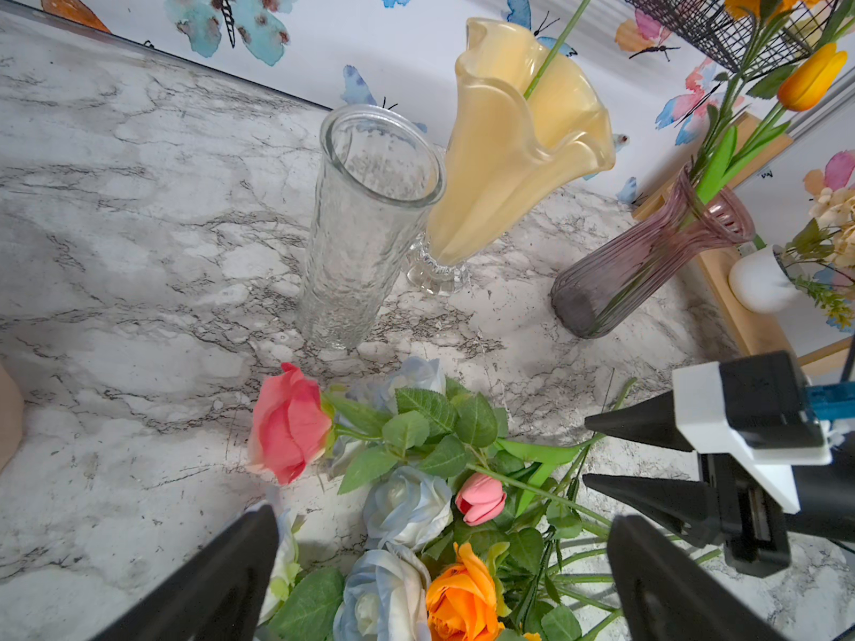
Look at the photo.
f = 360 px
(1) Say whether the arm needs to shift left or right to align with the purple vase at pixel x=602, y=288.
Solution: The side of the gripper that the purple vase at pixel x=602, y=288 is on is the right.
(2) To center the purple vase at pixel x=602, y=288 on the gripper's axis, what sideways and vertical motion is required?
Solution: The in-plane displacement from the gripper axis to the purple vase at pixel x=602, y=288 amounts to 0.193 metres to the right and 0.068 metres down.
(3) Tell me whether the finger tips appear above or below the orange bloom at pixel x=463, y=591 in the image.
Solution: In the image, the finger tips are above the orange bloom at pixel x=463, y=591.
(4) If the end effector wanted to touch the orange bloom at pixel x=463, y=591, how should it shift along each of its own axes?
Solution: The TCP reaches the orange bloom at pixel x=463, y=591 after a tool-frame translation of 0.014 metres to the right, 0.161 metres down and 0.074 metres forward.
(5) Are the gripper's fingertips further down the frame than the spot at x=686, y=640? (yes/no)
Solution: No.
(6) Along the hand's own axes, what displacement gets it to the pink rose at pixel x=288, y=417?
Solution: In the end effector's frame, the offset from the fingertips to the pink rose at pixel x=288, y=417 is 0.093 metres to the left, 0.057 metres down and 0.110 metres forward.
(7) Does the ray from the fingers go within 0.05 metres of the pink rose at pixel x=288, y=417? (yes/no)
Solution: No
